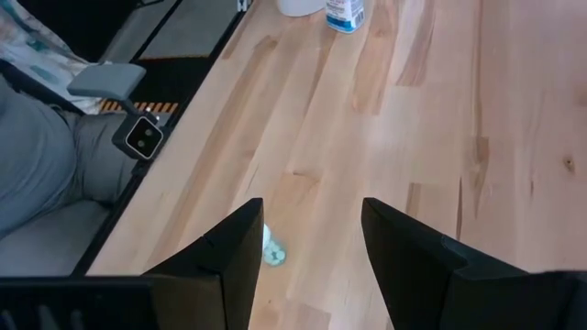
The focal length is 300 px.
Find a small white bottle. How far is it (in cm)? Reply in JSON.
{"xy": [349, 21], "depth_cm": 42.5}
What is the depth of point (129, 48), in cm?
256.1
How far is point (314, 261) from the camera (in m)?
0.277
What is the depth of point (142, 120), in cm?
38.3
